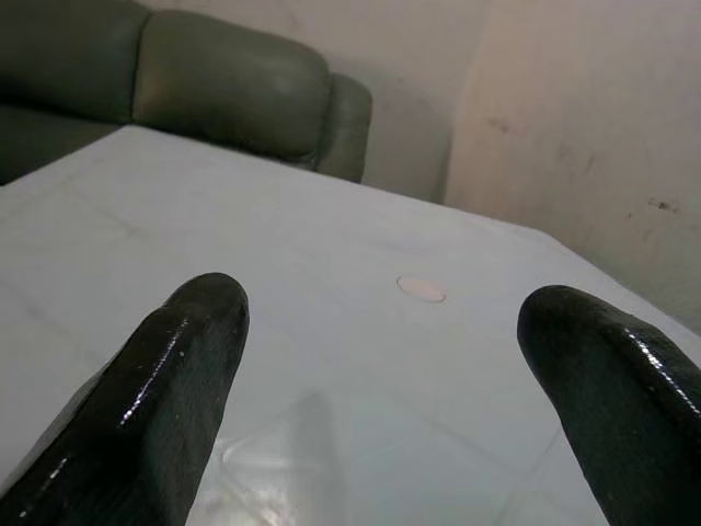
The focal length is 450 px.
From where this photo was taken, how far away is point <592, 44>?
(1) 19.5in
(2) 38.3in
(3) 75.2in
2
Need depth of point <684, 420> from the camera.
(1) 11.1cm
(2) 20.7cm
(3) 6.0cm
3
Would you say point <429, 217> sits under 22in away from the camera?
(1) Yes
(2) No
2
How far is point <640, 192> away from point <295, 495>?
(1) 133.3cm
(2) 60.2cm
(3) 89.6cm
3
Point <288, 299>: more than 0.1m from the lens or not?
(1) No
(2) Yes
2
